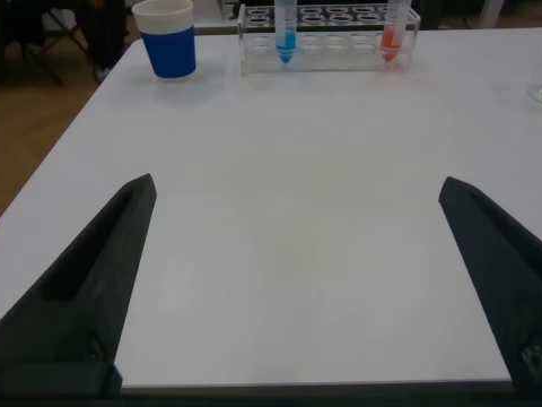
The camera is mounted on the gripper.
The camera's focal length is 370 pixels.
### Next, the distance between the surface at <124, 162> and the blue tube @ <285, 32>. Report lengths in millimetres. Answer in JSON.
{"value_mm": 273}

### What distance is the surface at <124, 162> from the camera at, in millimetres? Answer in JSON.
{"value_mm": 373}

### Please determine how far apart the surface at <351, 139> and the surface at <64, 115> are. Report lengths in millimetres. Answer in JSON.
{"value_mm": 1930}

